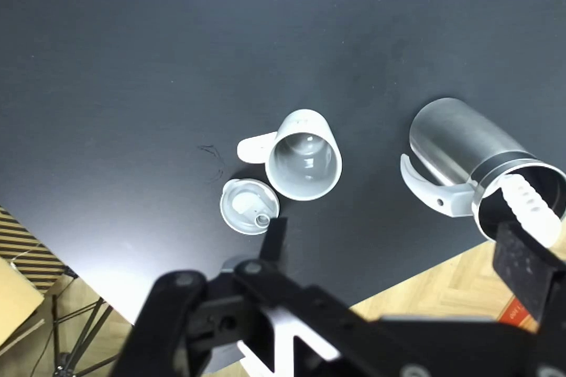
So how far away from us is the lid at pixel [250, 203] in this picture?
57.5 cm
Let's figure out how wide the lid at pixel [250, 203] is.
8.8 cm
